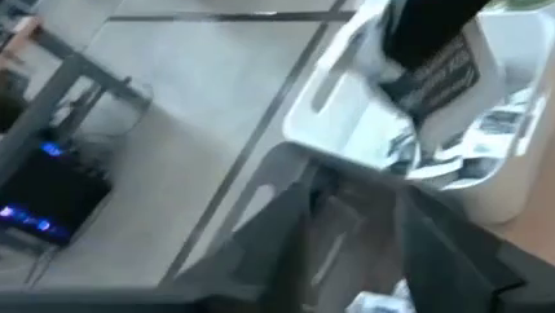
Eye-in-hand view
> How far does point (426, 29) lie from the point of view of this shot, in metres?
0.109 m
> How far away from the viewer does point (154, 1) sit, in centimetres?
409.7 cm
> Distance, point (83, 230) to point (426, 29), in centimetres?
281.2 cm
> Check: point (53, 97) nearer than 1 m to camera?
no
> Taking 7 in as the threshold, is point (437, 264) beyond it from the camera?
no
